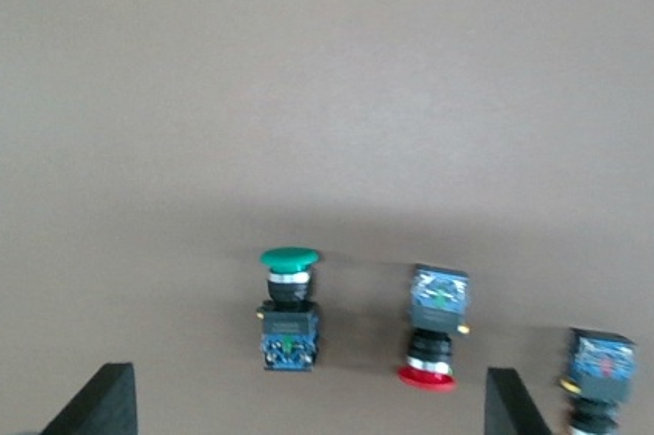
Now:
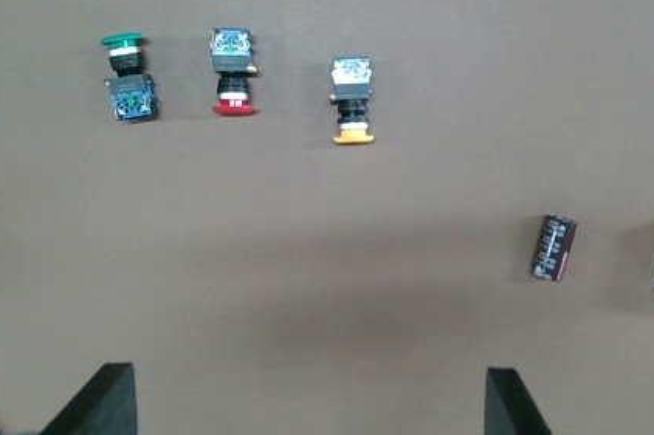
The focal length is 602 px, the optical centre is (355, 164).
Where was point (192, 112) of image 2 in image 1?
[362, 363]
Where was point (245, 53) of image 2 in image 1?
[459, 309]
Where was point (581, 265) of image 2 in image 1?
out of view
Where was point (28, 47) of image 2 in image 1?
[161, 237]
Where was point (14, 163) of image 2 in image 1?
hidden
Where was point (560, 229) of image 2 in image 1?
out of view
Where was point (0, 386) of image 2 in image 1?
out of view
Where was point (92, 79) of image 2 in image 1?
[235, 295]
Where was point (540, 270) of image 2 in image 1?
out of view
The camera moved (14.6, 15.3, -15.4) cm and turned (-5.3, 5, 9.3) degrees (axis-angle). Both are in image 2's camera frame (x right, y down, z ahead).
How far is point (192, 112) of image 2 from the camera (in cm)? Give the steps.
In image 1: (362, 363)
Lens distortion: small
With the camera's turn undone = (362, 363) rotated by (5.3, -5, -9.3) degrees = (337, 304)
Disparity in y = 304 - 112 = 192 px
Pixels from centre = 304 - 164 = 140 px
Depth = (focal length * move down - pixels from centre * move ahead) / disparity = (602 * 15.3 - 140 * (-15.4)) / 192 = (9210.6 - (-2156)) / 192 = 11366.6 / 192 = 59.2 cm
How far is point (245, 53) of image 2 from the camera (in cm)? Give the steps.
In image 1: (459, 309)
Lens distortion: small
With the camera's turn undone = (459, 309) rotated by (5.3, -5, -9.3) degrees = (421, 236)
Disparity in y = 236 - 53 = 183 px
Pixels from centre = 236 - 164 = 72 px
Depth = (focal length * move down - pixels from centre * move ahead) / disparity = (602 * 15.3 - 72 * (-15.4)) / 183 = (9210.6 - (-1108.8)) / 183 = 10319.4 / 183 = 56.4 cm
